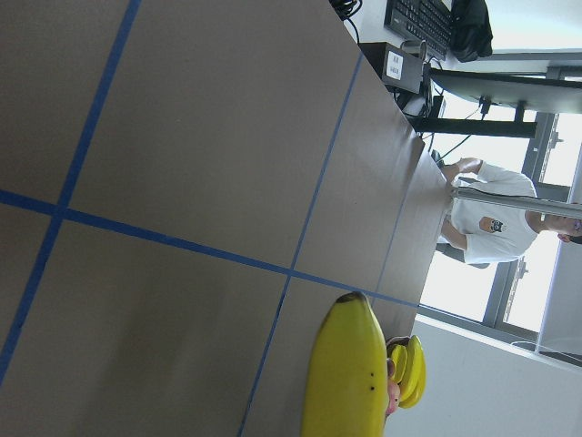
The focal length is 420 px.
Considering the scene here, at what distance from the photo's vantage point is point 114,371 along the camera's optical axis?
0.45 meters

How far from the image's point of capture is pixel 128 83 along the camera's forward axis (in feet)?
1.30

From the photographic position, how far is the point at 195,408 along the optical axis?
0.57m

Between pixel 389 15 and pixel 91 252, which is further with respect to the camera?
pixel 389 15

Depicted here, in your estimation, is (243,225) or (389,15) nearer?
(243,225)

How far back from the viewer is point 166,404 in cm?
52.7

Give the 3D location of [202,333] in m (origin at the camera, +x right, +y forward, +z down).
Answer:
(-0.116, 0.552, 0.148)

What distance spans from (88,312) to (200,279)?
14.5 cm

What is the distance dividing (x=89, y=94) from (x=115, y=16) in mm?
73

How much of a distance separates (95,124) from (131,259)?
0.462ft

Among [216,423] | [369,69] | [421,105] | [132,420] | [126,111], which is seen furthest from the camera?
[421,105]

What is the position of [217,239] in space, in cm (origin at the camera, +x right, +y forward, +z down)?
(-9.4, 53.9, 2.5)

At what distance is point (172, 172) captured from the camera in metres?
0.46

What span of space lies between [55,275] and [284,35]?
40.0 cm

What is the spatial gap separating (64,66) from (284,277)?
1.437 ft

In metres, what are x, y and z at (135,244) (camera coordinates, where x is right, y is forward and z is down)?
(-0.163, 0.441, 0.025)

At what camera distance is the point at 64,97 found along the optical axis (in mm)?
353

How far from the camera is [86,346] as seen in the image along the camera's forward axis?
0.42m

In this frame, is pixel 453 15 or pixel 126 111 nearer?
pixel 126 111

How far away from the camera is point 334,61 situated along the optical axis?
2.192ft

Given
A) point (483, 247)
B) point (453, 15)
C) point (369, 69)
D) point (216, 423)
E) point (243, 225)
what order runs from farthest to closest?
1. point (483, 247)
2. point (453, 15)
3. point (369, 69)
4. point (216, 423)
5. point (243, 225)

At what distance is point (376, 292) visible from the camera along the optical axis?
1.02 m

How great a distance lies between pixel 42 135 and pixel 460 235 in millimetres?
2285
